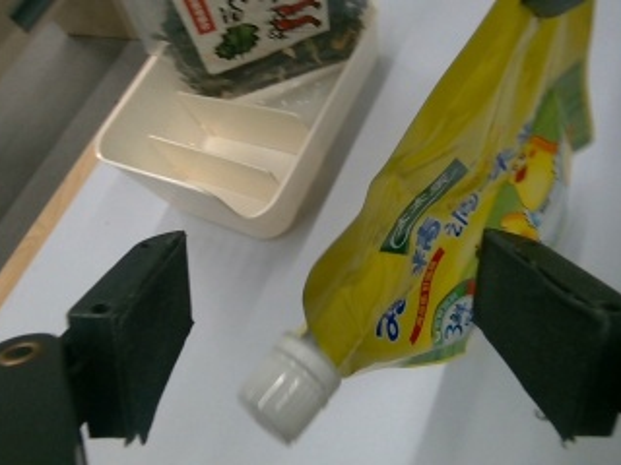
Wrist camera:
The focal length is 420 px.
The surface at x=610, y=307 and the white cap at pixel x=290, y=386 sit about 7 centimeters from each other.
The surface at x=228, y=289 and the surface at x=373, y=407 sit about 14 centimeters from each other.
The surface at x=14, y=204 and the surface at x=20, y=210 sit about 5 centimeters from each other.
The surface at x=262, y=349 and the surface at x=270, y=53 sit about 23 centimeters from each other.
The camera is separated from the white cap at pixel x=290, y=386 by 10 centimeters.
